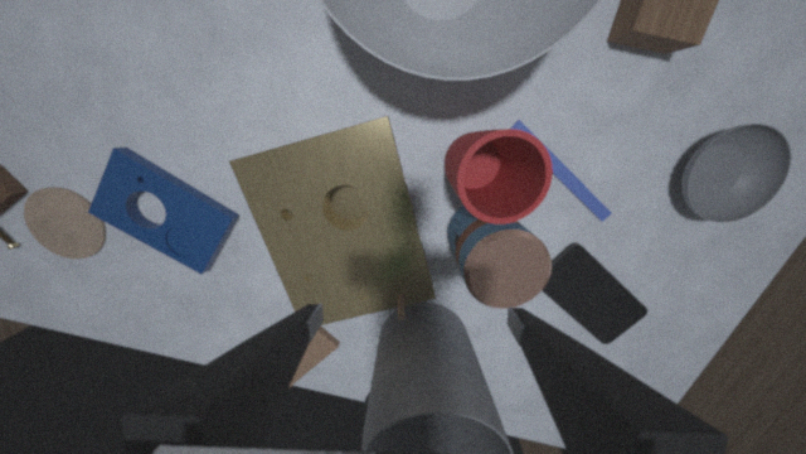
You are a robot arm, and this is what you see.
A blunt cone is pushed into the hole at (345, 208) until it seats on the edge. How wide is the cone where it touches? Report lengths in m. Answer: 0.047
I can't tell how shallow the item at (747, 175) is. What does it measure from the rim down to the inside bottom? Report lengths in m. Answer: 0.025
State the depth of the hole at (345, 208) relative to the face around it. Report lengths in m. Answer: 0.036
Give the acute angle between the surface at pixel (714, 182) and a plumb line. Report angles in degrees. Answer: 90
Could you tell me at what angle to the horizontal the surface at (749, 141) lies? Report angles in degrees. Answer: 40
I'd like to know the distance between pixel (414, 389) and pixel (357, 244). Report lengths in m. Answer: 0.146
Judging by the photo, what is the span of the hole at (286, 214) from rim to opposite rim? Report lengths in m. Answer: 0.013
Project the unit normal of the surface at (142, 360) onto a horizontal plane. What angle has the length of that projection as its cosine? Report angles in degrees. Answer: 0
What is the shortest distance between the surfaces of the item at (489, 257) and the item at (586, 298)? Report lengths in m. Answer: 0.057
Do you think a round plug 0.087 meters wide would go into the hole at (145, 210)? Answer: no
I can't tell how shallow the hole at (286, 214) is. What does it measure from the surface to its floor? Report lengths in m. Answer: 0.018
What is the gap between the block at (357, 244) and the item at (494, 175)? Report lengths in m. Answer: 0.042
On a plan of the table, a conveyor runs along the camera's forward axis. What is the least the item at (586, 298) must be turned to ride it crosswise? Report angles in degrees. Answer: 41
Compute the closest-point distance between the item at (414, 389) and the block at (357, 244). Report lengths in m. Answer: 0.022
